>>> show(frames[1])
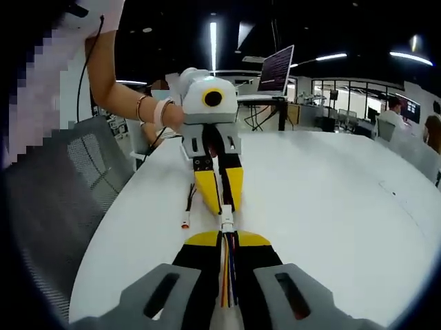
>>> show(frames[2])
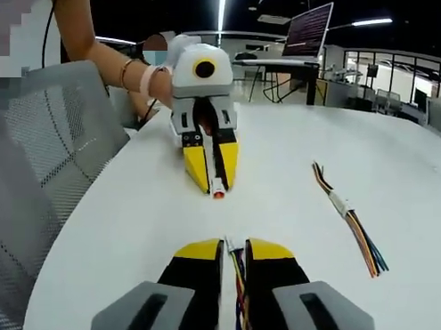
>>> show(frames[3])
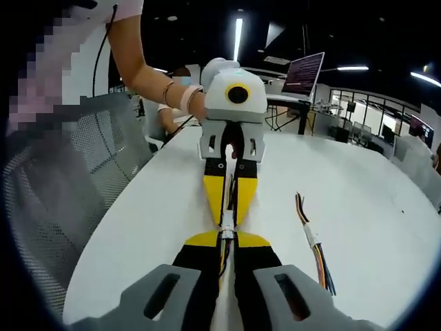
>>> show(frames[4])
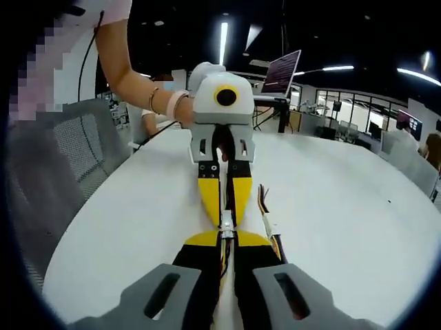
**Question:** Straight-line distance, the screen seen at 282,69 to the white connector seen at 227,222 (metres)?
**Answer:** 0.706

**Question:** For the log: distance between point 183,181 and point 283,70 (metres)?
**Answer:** 0.656

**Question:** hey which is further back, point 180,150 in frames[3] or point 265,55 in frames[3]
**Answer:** point 265,55 in frames[3]

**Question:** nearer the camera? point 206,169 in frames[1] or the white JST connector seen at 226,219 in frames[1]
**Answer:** white JST connector seen at 226,219 in frames[1]

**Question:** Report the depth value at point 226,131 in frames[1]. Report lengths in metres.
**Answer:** 0.201

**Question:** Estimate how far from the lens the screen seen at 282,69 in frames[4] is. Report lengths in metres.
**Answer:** 0.530

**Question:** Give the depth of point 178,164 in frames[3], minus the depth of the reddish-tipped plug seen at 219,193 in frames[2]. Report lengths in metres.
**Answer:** 0.101

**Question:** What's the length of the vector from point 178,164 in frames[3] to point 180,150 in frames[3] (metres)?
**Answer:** 0.072

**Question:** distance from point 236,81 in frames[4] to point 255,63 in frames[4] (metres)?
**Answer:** 6.051

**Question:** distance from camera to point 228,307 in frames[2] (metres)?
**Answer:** 0.086

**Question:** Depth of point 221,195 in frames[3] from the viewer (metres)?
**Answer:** 0.136

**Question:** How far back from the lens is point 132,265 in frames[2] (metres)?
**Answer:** 0.108

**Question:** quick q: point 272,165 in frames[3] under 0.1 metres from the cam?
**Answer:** no

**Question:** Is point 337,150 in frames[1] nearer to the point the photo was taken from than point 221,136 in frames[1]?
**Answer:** no

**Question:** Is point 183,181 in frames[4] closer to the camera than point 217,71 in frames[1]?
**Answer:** yes

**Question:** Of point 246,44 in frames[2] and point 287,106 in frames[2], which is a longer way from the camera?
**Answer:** point 246,44 in frames[2]

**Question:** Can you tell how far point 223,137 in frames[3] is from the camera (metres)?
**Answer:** 0.175

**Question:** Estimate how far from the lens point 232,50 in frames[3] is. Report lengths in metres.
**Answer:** 3.928

